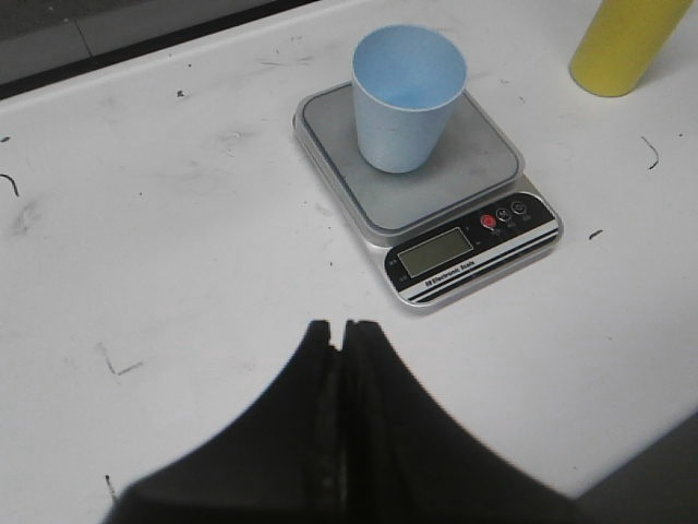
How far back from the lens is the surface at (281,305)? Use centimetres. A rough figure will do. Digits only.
39
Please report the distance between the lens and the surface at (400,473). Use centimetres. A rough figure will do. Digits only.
7
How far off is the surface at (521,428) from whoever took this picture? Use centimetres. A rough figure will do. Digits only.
35
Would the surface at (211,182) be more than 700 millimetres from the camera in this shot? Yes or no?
No
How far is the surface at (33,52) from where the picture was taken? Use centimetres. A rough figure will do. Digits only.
46
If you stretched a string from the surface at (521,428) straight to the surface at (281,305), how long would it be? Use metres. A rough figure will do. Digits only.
0.18
